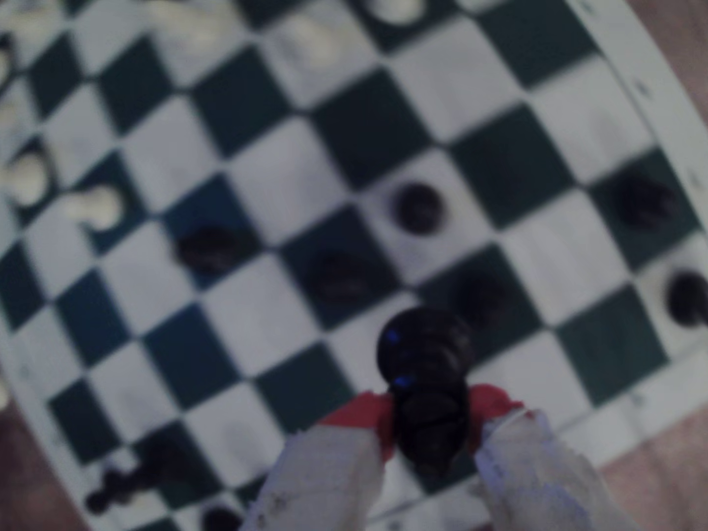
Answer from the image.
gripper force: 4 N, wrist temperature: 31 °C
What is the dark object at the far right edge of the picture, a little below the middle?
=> It is a black chess piece standing on a white square.
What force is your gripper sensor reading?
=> 4 N
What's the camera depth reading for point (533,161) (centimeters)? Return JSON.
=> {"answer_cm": 21.5}
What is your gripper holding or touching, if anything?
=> It is holding a black chess piece between its fingertips.
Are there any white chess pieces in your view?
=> Yes, there are.
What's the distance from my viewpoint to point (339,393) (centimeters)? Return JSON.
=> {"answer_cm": 23.0}
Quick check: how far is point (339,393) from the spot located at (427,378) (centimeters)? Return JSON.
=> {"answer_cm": 11.9}
